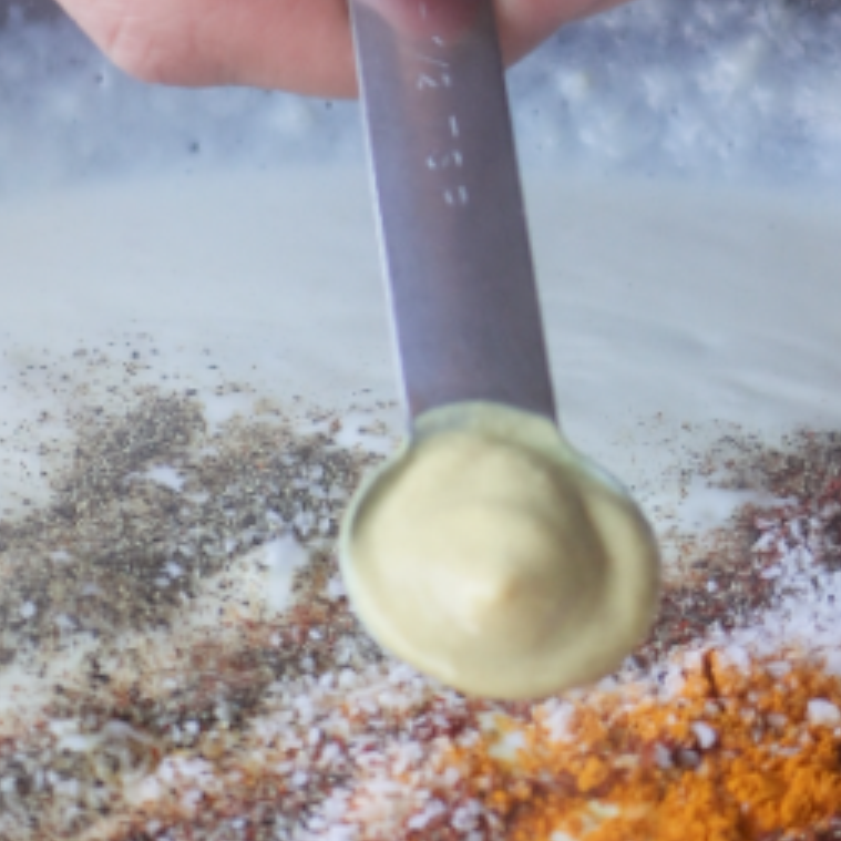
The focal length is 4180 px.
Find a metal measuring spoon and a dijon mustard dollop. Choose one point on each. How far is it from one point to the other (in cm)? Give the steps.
Metal measuring spoon: pixel (470, 377), depth ≈ 38.4 cm
Dijon mustard dollop: pixel (500, 556), depth ≈ 37.6 cm
Difference across the image ≈ 1.6 cm
Depth difference = 38.4 - 37.6 = 0.8 cm
Distance = sqrt(difference across the image^2 + depth difference^2) = sqrt(1.6^2 + 0.8^2) = 1.8 cm
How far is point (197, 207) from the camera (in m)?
0.549
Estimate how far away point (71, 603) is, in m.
0.462
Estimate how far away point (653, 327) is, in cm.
52.7
